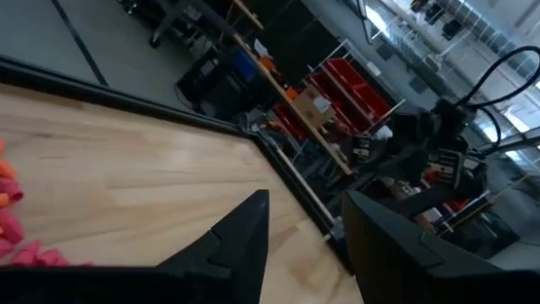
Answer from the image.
Q1. Farther one, point (327,38) or point (327,171)?
A1. Point (327,38) is farther.

Q2. Range to point (280,80)?
A2. 11 ft or so.

Q3. What depth would a depth sensor at the camera report for point (362,11)?
A3. Approximately 13 ft.

Q4. How far would I have to move to get from point (75,16) to point (362,11) in a straight line?
A4. I'd say 11 ft.

Q5. Which lies at a shorter distance from the camera: point (253,198) or point (75,16)?
A5. Point (253,198), I think.

Q6. How far is it from point (201,213) over to point (253,198)?
A6. 1 ft or so.

Q7. what's the real distance point (327,171) to point (327,38)
A7. Around 7 ft, point to point.

